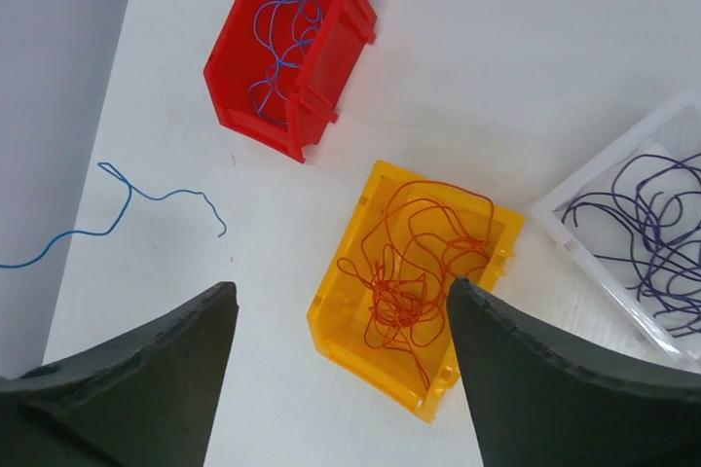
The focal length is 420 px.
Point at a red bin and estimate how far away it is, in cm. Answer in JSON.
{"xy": [319, 67], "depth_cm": 37.6}
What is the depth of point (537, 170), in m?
0.351
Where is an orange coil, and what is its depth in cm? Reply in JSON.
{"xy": [406, 281], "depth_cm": 37.9}
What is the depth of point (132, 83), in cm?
58.4
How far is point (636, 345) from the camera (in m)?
0.309
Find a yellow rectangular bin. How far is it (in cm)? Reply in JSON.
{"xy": [340, 315], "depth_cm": 37.4}
